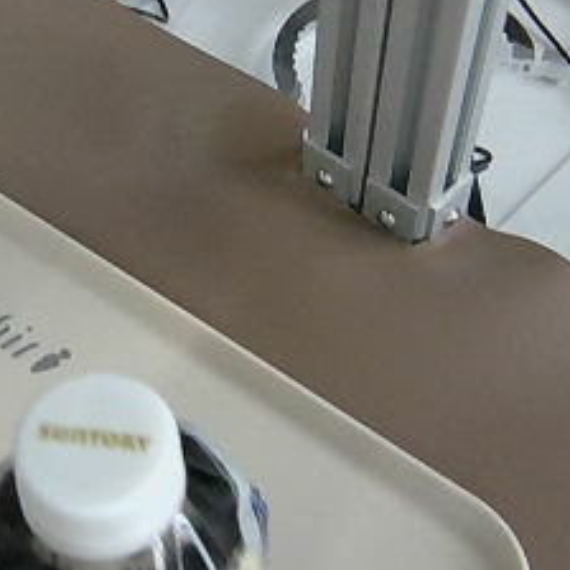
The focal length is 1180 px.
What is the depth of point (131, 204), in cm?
52.0
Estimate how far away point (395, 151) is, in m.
0.447
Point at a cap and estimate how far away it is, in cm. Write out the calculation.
Position in the image: (100, 477)
Endpoints: (99, 375), (99, 558)
Apparent span = 558 - 375 = 183 px
Physical span ≈ 3.9 cm
Depth = focal length × physical span / apparent span = 1180 × 3.9 / 183 = 25.1 cm
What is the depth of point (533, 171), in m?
0.665
